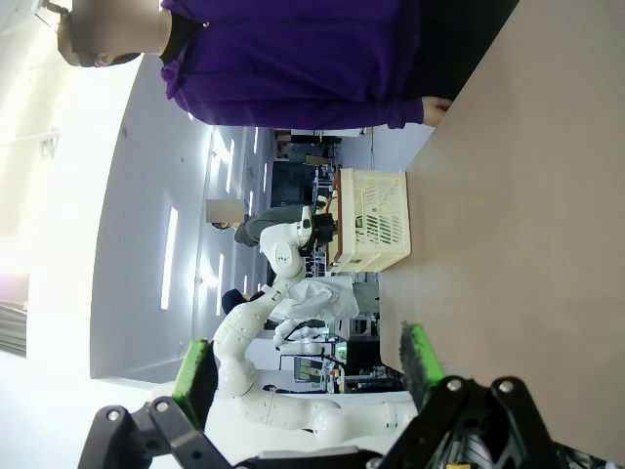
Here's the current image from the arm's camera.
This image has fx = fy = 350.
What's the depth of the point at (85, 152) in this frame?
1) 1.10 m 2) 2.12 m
2)
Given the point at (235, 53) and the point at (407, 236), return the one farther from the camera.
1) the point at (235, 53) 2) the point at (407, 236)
2)
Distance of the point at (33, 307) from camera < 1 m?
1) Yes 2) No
2)
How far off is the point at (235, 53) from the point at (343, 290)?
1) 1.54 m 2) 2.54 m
1)
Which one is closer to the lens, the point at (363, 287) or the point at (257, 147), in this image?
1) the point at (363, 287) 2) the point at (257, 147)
1)
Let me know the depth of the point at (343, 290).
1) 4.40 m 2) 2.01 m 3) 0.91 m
2)
